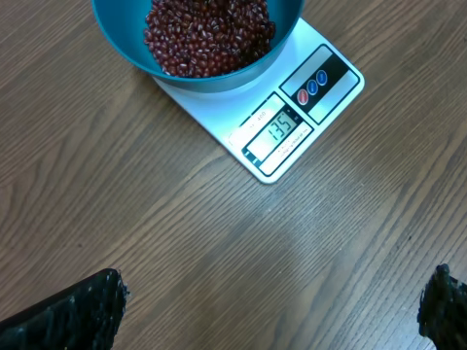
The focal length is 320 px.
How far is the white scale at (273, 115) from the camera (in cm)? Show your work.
Physical size ~ 15.2 cm
Opposite edges: (212, 135), (313, 28)
Size in the image = sqrt((313 - 212)**2 + (135 - 28)**2) = 147 px
Depth = focal length * physical size / size in the image = 320 * 15.2 / 147 = 33.1 cm
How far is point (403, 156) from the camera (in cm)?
33.1
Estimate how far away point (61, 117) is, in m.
0.328
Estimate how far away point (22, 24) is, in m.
0.343
